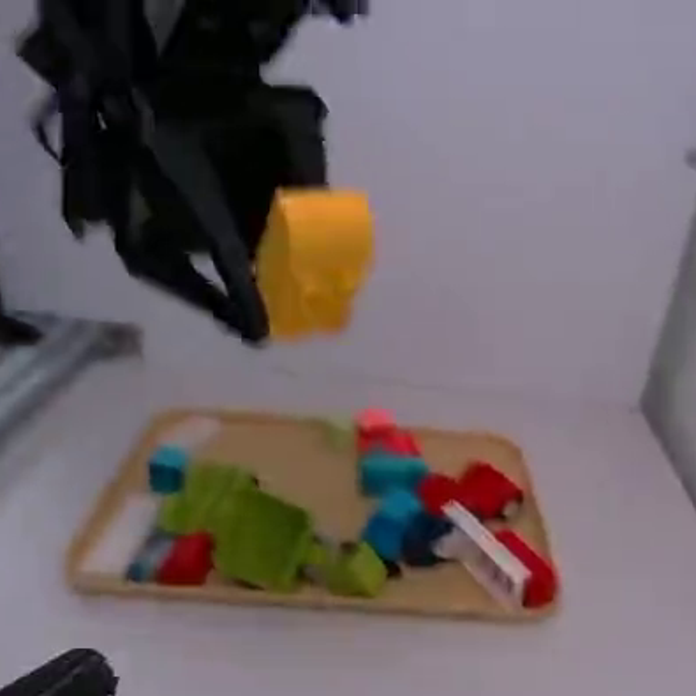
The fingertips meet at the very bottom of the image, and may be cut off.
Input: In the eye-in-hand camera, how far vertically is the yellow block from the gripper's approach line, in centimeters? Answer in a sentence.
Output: It's 3.1 cm up.
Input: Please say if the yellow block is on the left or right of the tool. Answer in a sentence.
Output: Pretty sure it's left.
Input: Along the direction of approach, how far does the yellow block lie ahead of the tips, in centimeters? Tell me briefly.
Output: The yellow block: 14.3 cm.
